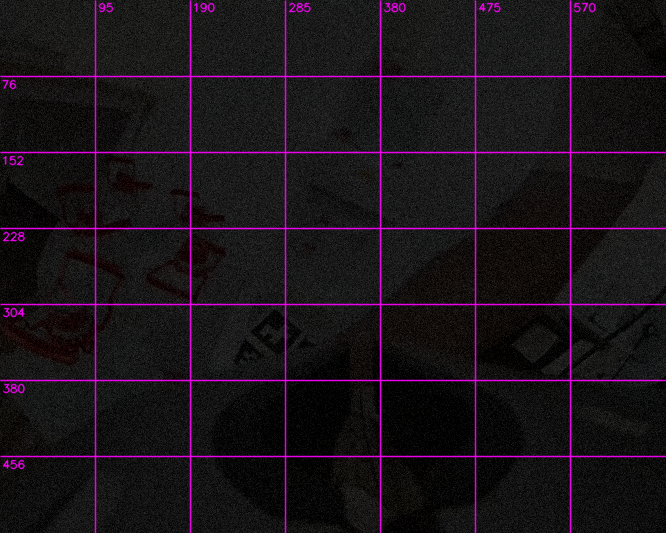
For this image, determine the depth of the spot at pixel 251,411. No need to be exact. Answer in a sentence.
The spot at pixel 251,411 is at a depth of 0.06 m.
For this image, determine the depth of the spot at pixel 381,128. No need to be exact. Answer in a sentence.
The depth of the spot at pixel 381,128 is 0.53 m.
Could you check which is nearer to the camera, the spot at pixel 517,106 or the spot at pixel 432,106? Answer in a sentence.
In this photo, of the spot at pixel 517,106 and the spot at pixel 432,106, the one closer to the camera is the spot at pixel 432,106.
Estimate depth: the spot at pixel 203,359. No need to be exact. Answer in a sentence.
Seen from the camera, the spot at pixel 203,359 lies at a depth of 0.53 m.
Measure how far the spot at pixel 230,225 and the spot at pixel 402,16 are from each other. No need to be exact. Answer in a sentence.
Measured point to point, the spot at pixel 230,225 and the spot at pixel 402,16 are 0.95 m apart.
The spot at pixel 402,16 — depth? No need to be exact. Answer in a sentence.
The spot at pixel 402,16 sits 0.51 m from the camera.
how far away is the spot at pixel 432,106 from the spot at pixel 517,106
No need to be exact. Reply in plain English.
Straight-line distance, the spot at pixel 517,106 to the spot at pixel 432,106: 0.56 m.
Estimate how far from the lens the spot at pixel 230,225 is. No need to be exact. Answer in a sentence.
The spot at pixel 230,225 has a depth from the camera of 0.79 m.
